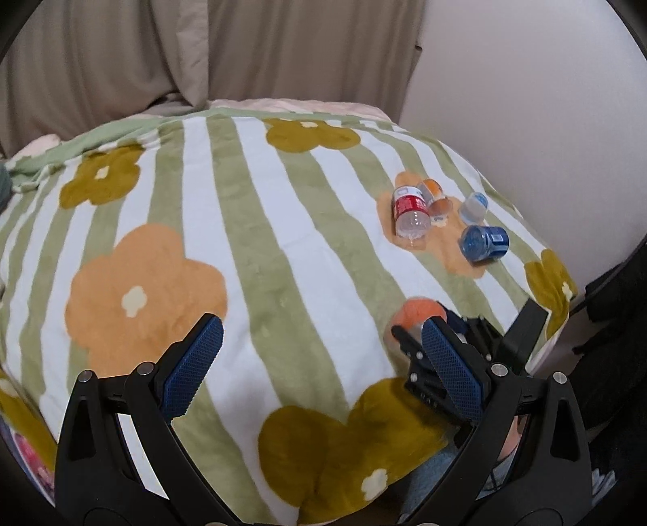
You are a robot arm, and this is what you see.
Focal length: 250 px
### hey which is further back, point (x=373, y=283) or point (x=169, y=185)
point (x=169, y=185)

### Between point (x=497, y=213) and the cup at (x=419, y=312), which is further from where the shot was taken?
point (x=497, y=213)

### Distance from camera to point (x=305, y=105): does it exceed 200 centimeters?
no

